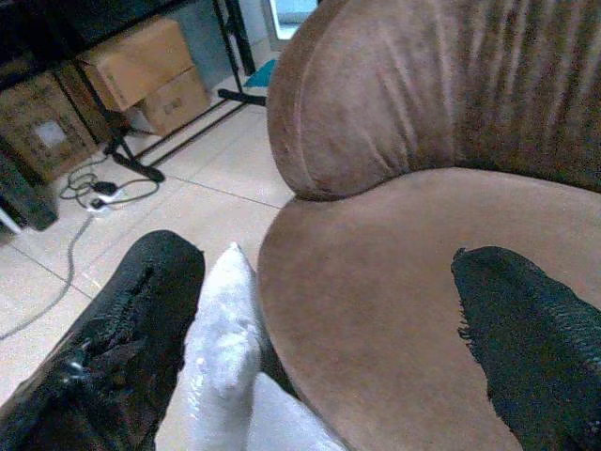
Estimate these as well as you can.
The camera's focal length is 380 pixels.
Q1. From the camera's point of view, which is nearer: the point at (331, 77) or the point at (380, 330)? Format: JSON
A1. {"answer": "point at (380, 330)"}

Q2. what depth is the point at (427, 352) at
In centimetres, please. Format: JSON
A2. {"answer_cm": 42.6}

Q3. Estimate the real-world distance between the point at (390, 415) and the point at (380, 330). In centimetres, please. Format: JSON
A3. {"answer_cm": 9.3}

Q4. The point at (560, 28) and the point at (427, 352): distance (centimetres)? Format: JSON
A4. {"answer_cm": 48.7}

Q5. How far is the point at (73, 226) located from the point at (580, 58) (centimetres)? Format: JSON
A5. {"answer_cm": 159.7}

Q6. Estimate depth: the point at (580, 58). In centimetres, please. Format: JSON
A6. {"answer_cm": 53.6}

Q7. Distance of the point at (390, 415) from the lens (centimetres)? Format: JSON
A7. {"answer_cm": 40.2}

